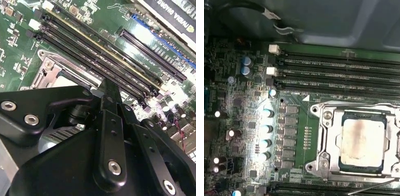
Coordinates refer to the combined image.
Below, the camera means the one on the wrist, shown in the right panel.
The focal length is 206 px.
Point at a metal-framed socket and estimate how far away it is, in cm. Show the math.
Position in the image: (324, 146)
Endpoints: (357, 181), (362, 105)
Apparent size = √((362 − 357)² + (181 − 105)²) = 76 px
Actual size ≈ 7.5 cm
Distance from the camera = focal length × actual size ÷ apparent size = 206 × 7.5 ÷ 76 = 20.3 cm
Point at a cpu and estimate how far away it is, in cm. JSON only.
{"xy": [362, 141], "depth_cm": 19.4}
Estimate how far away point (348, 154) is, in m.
0.194
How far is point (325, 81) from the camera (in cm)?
20.0
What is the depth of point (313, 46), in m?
0.202
